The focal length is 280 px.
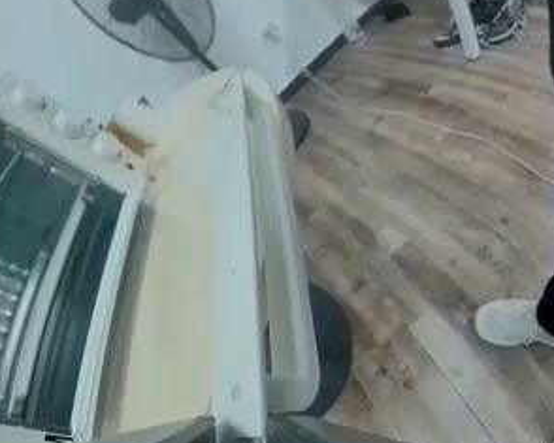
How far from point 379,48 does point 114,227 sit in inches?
75.59

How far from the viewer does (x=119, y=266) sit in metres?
0.302

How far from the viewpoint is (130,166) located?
0.397 meters

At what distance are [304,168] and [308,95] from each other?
26.30 inches

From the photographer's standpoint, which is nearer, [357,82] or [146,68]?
[146,68]

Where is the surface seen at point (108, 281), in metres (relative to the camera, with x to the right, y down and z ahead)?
(-0.190, 0.064, 0.281)

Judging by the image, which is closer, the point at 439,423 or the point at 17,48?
the point at 439,423

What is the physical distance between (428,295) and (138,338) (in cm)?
83.9

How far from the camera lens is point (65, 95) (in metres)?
1.267

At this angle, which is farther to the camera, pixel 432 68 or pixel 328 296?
pixel 432 68

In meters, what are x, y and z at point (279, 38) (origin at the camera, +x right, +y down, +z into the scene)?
(0.046, -1.148, 1.702)

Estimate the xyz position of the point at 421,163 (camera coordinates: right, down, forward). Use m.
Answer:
(0.561, -0.237, 1.095)

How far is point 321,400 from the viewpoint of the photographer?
0.773 meters

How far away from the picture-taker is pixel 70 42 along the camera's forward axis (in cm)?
116.5

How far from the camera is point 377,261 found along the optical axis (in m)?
0.984

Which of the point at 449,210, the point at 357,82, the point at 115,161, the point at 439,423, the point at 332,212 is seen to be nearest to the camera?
the point at 115,161

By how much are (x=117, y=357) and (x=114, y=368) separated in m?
0.013

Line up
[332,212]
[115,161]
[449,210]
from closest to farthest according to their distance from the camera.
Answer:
[115,161] < [449,210] < [332,212]

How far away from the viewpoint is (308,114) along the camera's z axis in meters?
1.737

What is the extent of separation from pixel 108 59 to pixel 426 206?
1655 millimetres

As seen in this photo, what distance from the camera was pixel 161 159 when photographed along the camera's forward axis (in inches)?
18.70

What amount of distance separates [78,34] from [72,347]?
1669 mm

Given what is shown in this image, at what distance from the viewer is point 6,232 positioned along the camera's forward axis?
34.7cm
